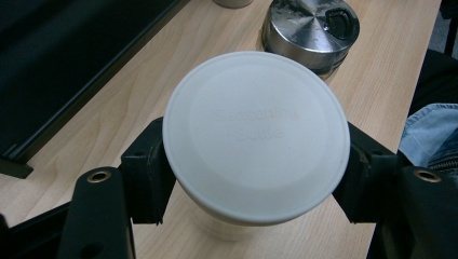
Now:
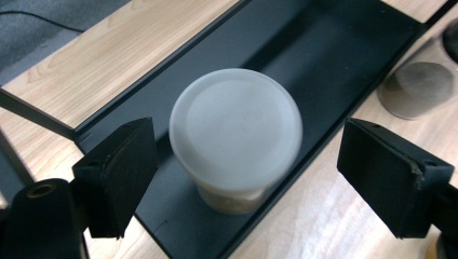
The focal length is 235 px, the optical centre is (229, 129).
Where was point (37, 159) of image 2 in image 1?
out of view
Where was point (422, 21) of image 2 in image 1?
out of view
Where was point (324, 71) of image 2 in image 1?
out of view
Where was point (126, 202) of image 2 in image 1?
on the gripper
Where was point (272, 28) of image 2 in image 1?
out of view
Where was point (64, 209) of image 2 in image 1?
on the gripper
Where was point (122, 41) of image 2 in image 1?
out of view
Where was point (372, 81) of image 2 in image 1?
out of view
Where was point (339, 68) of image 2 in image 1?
out of view
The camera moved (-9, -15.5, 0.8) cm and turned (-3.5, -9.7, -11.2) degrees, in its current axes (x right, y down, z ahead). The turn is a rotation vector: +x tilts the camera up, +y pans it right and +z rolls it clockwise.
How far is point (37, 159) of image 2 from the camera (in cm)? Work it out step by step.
Same point in image 1: out of view, so can't triangulate
Depth ~ 26.6 cm
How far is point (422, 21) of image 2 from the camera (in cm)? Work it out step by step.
Same point in image 1: out of view, so can't triangulate
Depth ~ 33.0 cm
